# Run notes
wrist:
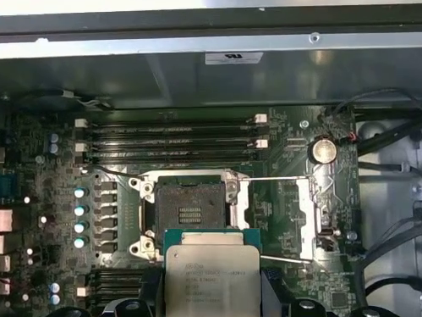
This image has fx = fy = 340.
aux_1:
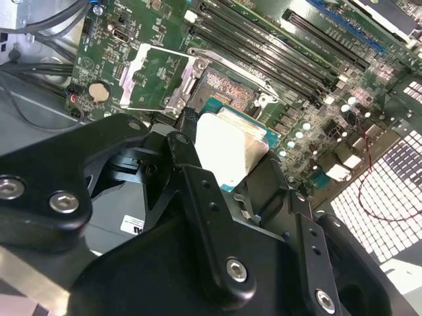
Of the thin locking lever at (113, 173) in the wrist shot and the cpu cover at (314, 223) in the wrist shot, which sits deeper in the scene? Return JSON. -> {"value": "thin locking lever"}
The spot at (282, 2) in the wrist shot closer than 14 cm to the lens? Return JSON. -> {"value": false}
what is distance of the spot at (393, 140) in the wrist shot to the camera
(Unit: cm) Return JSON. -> {"value_cm": 30.0}
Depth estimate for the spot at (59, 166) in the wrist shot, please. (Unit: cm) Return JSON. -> {"value_cm": 28.1}
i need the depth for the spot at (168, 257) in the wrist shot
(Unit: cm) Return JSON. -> {"value_cm": 15.4}
